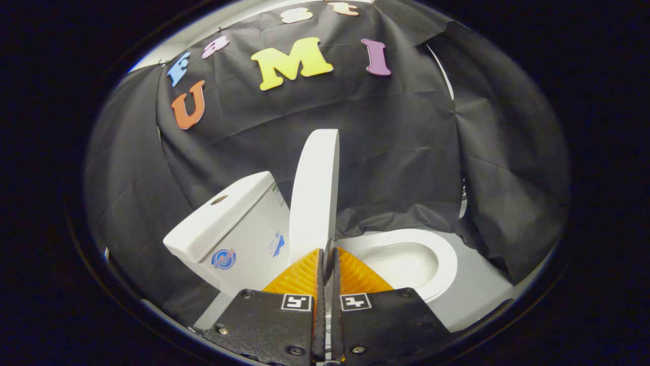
### What's the depth of the surface at <309, 285> in this frame in inches? A rough figure will do.
3 inches.

### How far off is the surface at <345, 307> from whoever took this picture in inches? A rough figure will do.
2 inches.

### Guess how far the surface at <371, 303> is from the lens. I need it in inches. A rough figure will do.
2 inches.

### distance from camera to the surface at <377, 284> in inches? A rough figure will do.
3 inches.

### Could you estimate how far the surface at <442, 229> is from the camera in inches? A rough figure will do.
27 inches.

